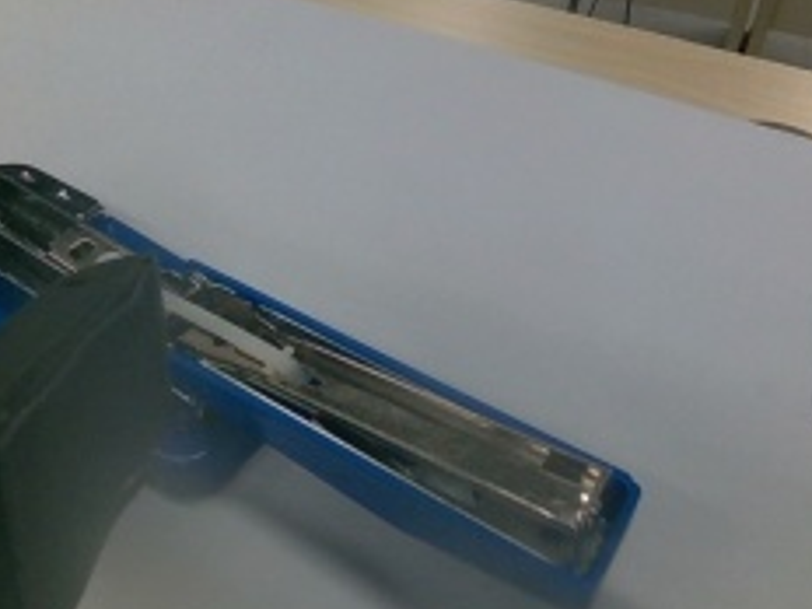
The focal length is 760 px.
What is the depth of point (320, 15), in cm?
35.6
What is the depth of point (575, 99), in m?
0.303
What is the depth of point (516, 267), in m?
0.228
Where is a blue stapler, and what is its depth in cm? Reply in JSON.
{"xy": [474, 481], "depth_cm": 13.2}
